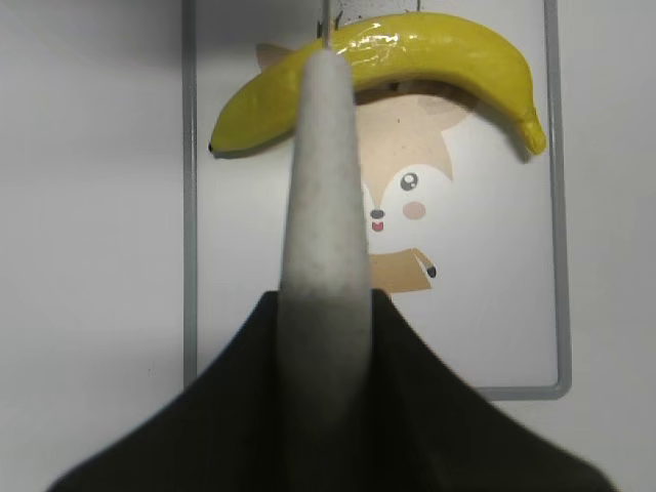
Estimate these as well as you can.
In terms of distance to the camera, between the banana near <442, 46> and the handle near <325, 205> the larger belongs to the banana.
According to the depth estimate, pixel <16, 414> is 0.302 m from the camera.
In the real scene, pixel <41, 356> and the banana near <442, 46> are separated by 0.291 m, point to point.
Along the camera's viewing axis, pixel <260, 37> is 0.303 m out.
